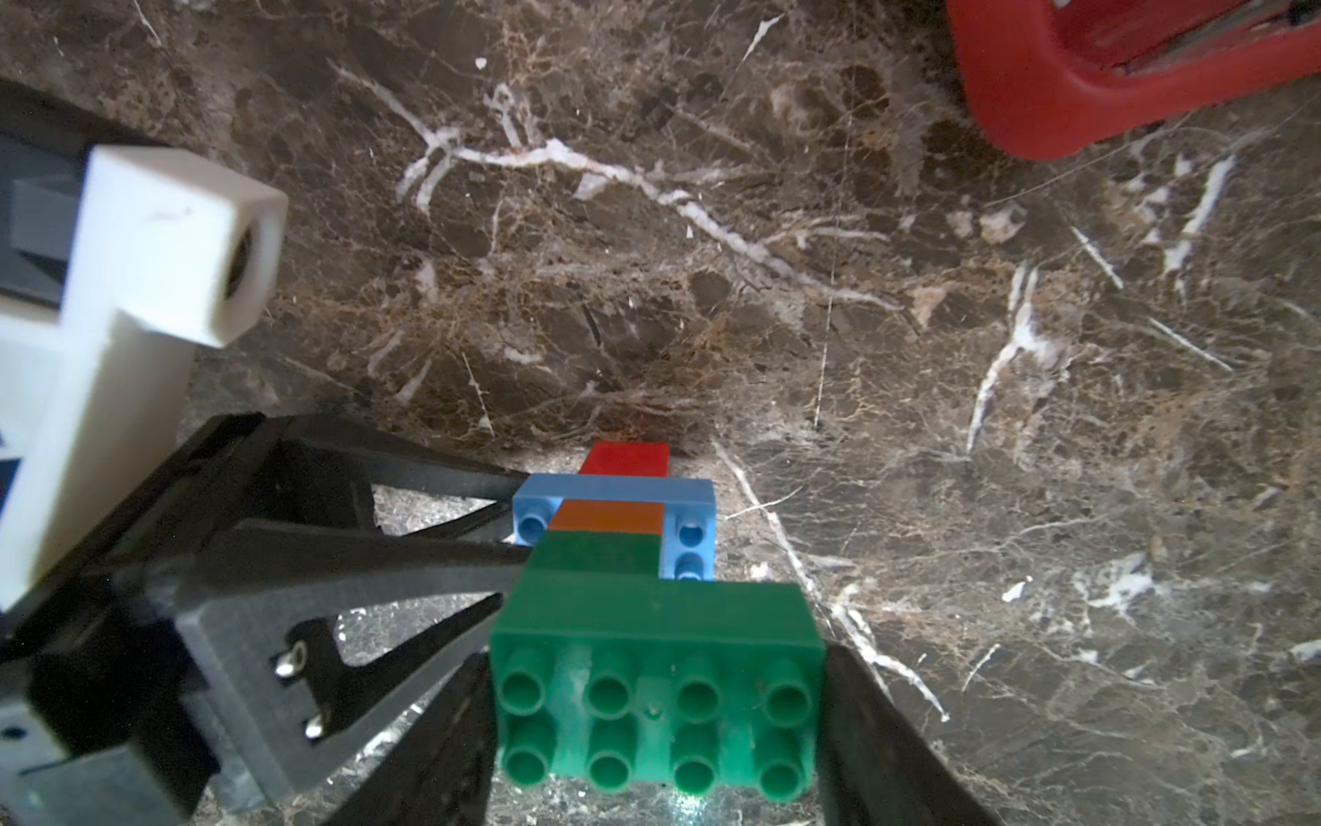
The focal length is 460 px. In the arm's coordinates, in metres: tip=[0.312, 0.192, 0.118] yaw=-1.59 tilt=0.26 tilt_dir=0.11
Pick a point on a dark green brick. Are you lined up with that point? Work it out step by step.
Dark green brick: pixel (658, 630)
Where the gripper would land: (661, 674)
Gap right in the image: about 0.000 m
Gap up in the image: about 0.013 m
Image right, in the arm's axes = (cos(yaw), sin(yaw)) = (cos(-1.59), sin(-1.59)) = (-0.019, -1.000)
Image up, in the arm's axes = (-sin(yaw), cos(yaw)) = (1.000, -0.019)
Move = gap right * image right + gap up * image up = 0.000 * (-0.019, -1.000) + 0.013 * (1.000, -0.019) = (0.013, 0.000) m
New position = tip + move = (0.312, 0.192) + (0.013, 0.000) = (0.325, 0.192) m
Length of the move = sqrt(0.013^2 + 0.000^2) = 0.013 m
Lined up (within 0.02 m)? 0.013 < 0.02, so yes
